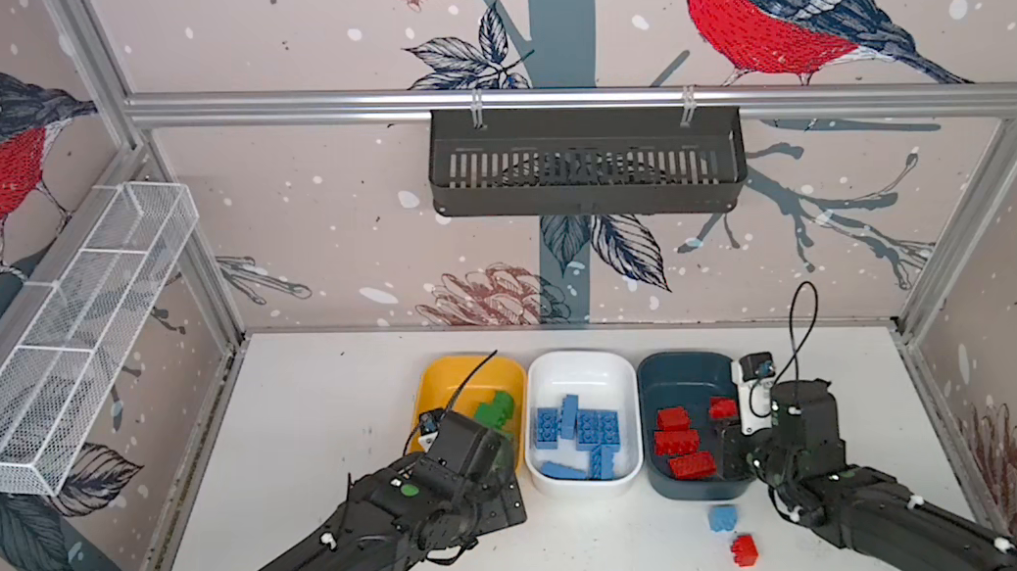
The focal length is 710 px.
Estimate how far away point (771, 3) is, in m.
0.882
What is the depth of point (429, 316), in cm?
126.2
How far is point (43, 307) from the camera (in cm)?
76.2
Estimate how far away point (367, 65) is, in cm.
93.6
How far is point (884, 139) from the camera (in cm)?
100.8
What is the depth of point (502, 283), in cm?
121.5
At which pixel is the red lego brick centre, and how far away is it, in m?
(694, 466), 1.028 m
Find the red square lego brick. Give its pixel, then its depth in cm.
(669, 419), 107.6 cm
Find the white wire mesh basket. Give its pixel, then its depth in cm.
(15, 439), 70.8 cm
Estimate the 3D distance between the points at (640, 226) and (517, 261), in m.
0.207
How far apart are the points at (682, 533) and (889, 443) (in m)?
0.359
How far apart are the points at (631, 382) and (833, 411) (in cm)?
39.5
